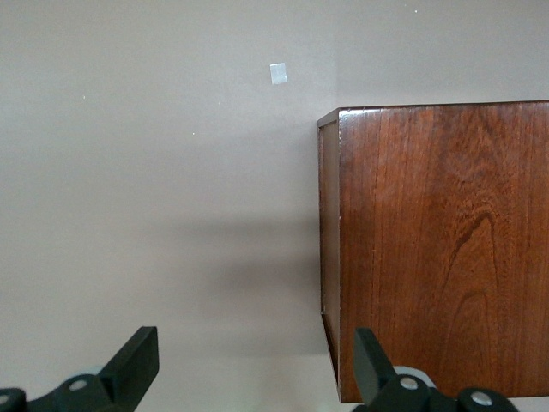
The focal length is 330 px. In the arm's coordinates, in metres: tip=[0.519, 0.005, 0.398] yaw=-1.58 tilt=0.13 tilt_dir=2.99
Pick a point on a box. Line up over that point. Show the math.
Box: pixel (437, 249)
Going straight down, the gripper lands at: (275, 194)
Error right in the picture: about 0.181 m
Error up in the picture: about -0.026 m
Picture right, in the arm's axes = (cos(yaw), sin(yaw)) = (cos(-1.58), sin(-1.58)) = (-0.009, -1.000)
Picture up, in the arm's axes = (-sin(yaw), cos(yaw)) = (1.000, -0.009)
Move = error right * picture right + error up * picture up = 0.181 * (-0.009, -1.000) + (-0.026) * (1.000, -0.009) = (-0.028, -0.181) m
Target = tip + move = (0.519, 0.005) + (-0.028, -0.181) = (0.491, -0.176) m
Distance to move = sqrt((-0.028)^2 + (-0.181)^2) = 0.183 m
Lined up to begin with (within 0.02 m)? 0.183 >= 0.02, so no
